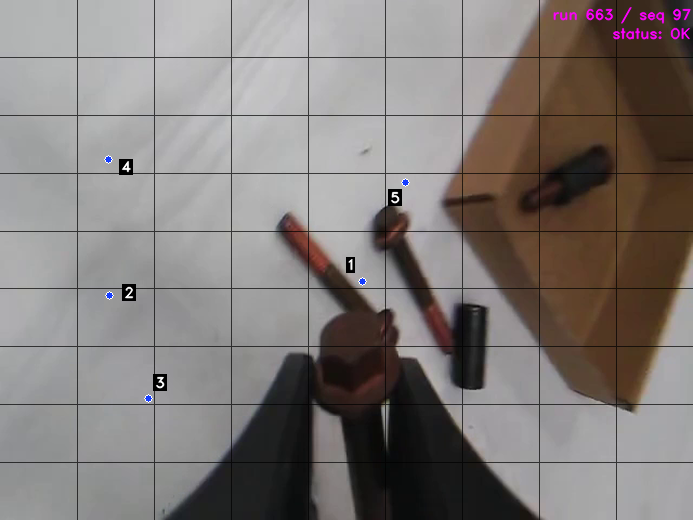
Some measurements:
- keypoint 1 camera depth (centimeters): 25.3
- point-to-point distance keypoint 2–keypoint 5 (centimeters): 14.6
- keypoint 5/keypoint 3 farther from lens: keypoint 5
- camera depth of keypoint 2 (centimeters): 20.0
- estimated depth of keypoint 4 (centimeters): 20.3
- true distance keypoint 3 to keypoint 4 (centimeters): 9.1
